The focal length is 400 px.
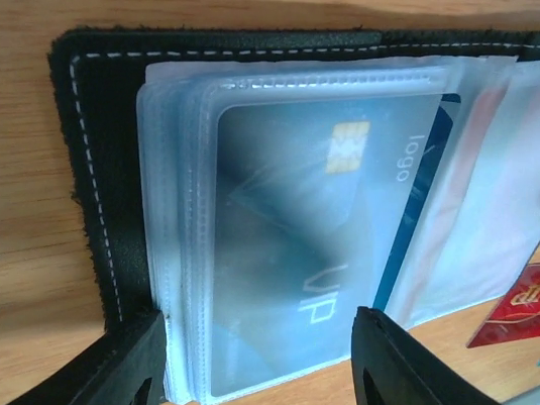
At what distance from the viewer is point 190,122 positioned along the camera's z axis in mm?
65

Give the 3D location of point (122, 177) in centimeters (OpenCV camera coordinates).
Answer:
(-2.7, -0.5, 7.3)

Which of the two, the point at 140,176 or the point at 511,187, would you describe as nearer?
the point at 140,176

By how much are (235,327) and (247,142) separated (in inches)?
1.93

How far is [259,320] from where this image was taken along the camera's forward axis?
99 millimetres

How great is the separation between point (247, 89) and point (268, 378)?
0.09 meters

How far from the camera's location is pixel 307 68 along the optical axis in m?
0.07

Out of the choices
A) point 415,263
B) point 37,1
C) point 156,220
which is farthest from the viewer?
point 415,263

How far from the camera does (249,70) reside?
0.221 feet

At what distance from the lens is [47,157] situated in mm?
68

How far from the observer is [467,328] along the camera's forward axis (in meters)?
0.19

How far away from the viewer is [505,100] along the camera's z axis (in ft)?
0.31

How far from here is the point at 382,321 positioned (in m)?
0.09

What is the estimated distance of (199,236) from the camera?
7.8cm

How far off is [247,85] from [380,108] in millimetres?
28

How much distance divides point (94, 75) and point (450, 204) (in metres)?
0.09

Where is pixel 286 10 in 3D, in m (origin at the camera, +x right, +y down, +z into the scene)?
(0.003, -0.035, 0.071)

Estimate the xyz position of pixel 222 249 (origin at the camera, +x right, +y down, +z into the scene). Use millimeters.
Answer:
(-10, 10, 82)

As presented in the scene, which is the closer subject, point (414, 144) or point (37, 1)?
point (37, 1)

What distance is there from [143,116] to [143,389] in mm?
59

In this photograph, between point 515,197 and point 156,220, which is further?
point 515,197

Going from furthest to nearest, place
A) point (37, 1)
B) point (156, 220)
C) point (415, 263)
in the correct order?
point (415, 263)
point (156, 220)
point (37, 1)

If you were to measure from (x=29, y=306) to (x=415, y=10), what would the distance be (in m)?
0.10
